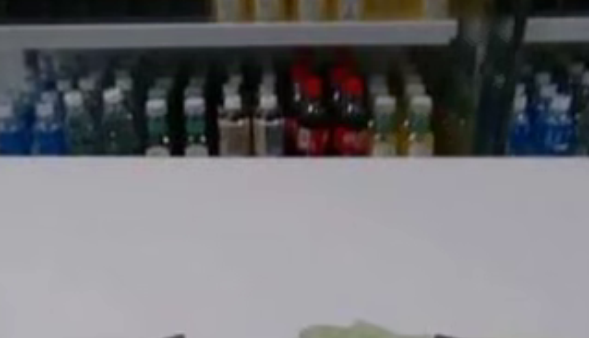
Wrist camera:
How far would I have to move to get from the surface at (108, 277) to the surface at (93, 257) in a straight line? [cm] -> 2.1
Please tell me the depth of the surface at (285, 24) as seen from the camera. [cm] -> 107.7
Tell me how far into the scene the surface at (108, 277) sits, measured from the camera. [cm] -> 31.2
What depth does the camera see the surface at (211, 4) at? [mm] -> 1098
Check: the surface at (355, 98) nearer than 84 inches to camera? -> Yes
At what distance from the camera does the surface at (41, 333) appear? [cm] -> 27.8
